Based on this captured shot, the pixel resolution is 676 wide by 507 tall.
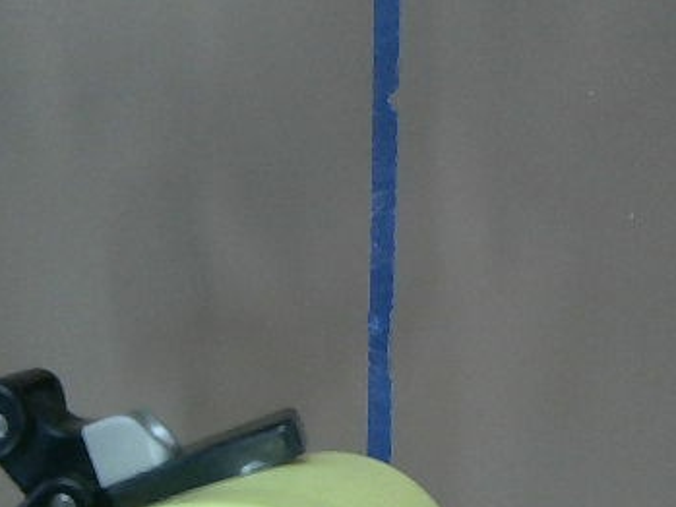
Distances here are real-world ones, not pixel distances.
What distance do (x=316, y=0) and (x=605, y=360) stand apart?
0.163 meters

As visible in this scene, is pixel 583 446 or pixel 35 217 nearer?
pixel 583 446

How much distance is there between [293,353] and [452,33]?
0.134 metres

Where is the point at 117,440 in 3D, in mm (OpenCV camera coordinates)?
(-43, 36, 175)

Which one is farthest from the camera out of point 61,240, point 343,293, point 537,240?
point 61,240

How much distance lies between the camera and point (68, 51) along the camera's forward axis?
1.230 ft

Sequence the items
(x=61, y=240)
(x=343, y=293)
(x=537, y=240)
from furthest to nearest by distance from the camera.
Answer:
(x=61, y=240)
(x=343, y=293)
(x=537, y=240)

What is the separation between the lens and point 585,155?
290 mm

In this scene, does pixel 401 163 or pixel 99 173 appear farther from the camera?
pixel 99 173

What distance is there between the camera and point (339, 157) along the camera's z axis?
328mm

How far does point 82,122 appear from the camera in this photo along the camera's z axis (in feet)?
1.233

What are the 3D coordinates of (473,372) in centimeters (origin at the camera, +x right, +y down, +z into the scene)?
(4.8, 4.2, 31.6)

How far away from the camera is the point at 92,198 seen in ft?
1.243

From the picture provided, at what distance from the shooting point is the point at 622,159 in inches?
11.23

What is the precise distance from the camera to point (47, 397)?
0.185 metres

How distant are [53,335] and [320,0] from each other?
0.189 m

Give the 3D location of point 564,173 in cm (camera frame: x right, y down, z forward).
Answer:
(7.5, -2.7, 29.4)

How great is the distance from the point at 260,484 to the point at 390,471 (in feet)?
0.139

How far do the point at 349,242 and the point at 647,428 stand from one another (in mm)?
122

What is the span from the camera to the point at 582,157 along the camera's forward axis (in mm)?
291

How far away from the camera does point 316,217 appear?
335 millimetres

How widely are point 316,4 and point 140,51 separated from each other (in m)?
0.080
